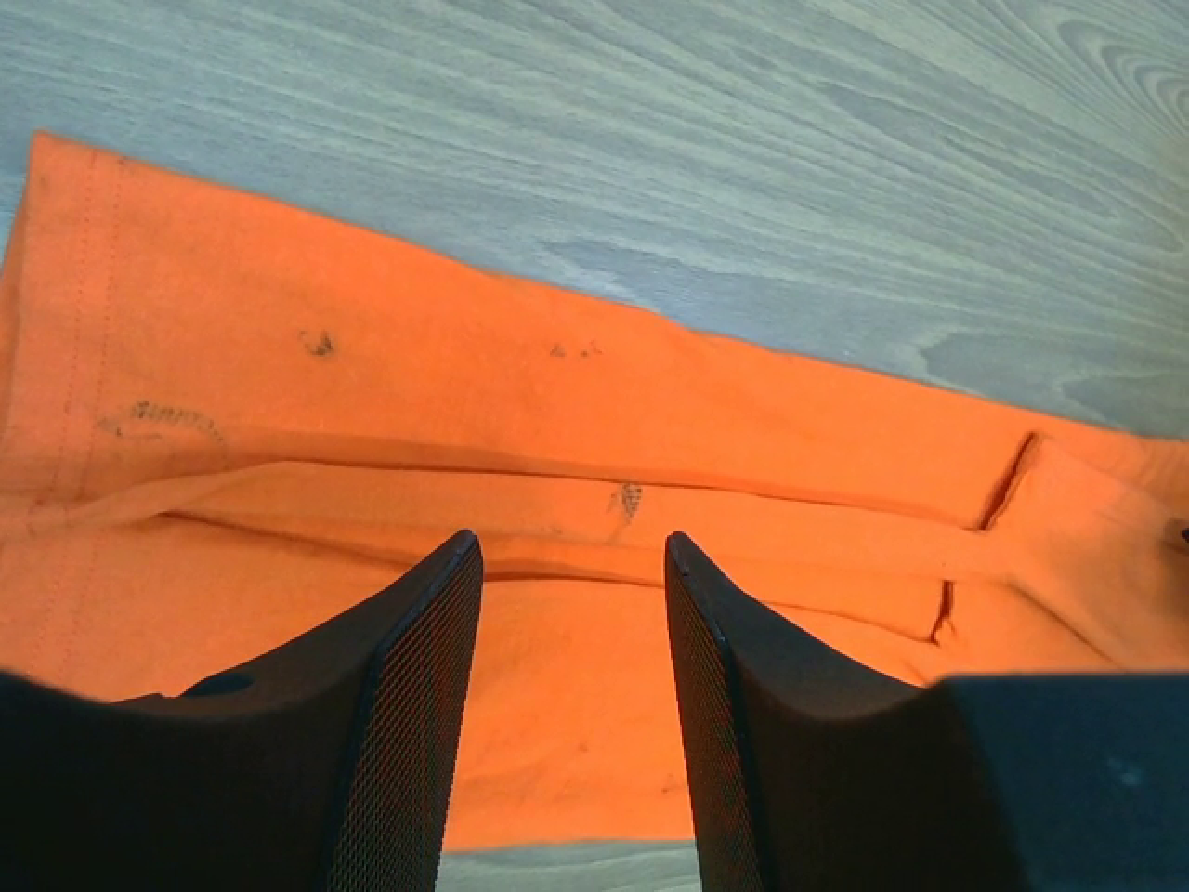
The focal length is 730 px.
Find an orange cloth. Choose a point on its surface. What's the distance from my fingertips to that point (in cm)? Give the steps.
Where the fingertips would meet: at (568, 546), depth ≈ 14.9 cm
Orange cloth: at (266, 398), depth ≈ 22.0 cm
Ahead = object depth - fingertip depth = 22.0 - 14.9 = 7.1 cm
Right of the fingertips ≈ -9.5 cm
Down from the fingertips ≈ -3.6 cm
Straight-line distance = sqrt(ahead^2 + right^2 + down^2) = sqrt(7.1^2 + (-9.5)^2 + (-3.6)^2) = 12.4 cm
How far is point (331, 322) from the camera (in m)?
0.226
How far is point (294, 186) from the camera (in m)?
0.219
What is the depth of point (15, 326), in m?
0.192
